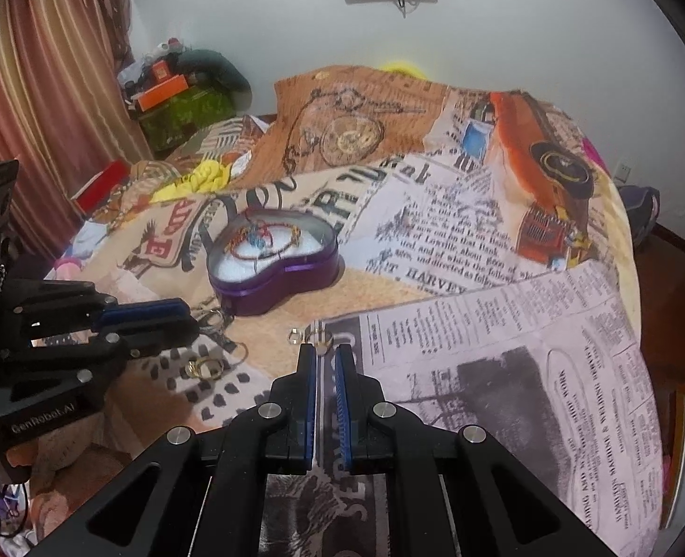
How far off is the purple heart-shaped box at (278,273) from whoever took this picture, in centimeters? 19.8 cm
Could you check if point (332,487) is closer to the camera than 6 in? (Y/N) Y
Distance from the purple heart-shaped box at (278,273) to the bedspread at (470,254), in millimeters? 154 mm
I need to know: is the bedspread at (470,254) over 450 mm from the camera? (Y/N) N
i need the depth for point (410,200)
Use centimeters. 27.3 cm
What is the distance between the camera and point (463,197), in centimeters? 26.6 cm
